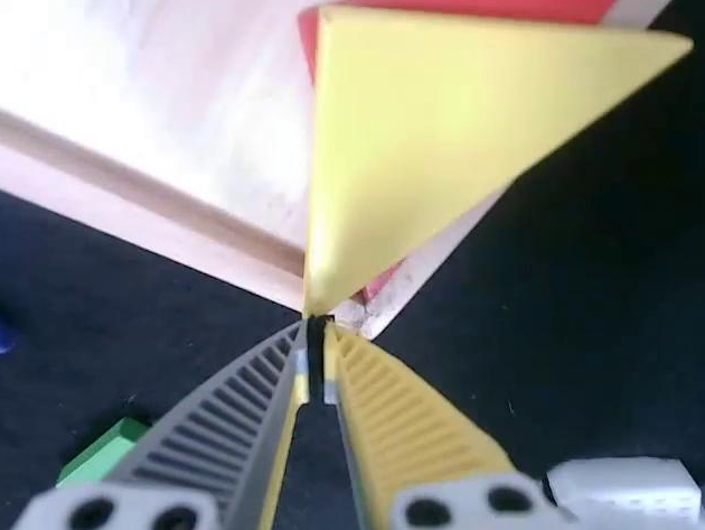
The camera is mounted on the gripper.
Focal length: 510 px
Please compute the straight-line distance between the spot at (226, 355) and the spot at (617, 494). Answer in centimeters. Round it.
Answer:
Approximately 16 centimeters.
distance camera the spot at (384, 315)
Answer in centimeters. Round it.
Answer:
Approximately 15 centimeters.
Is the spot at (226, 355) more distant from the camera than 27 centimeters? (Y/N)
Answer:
N.
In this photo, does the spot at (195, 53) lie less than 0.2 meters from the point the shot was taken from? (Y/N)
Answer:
Y.
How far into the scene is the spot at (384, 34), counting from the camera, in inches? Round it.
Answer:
Approximately 4 inches.
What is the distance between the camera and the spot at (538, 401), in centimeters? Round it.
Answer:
Approximately 18 centimeters.
